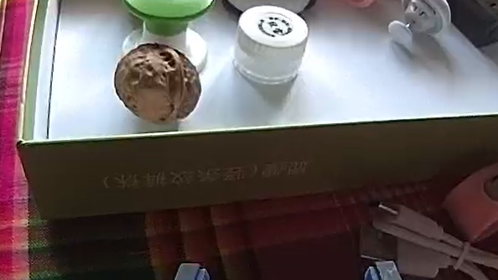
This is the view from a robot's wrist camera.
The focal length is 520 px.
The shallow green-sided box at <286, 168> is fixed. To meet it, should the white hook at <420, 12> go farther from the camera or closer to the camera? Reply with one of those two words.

closer

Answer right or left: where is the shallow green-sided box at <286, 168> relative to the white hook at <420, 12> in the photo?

left

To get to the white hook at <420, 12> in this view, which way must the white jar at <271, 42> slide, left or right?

right

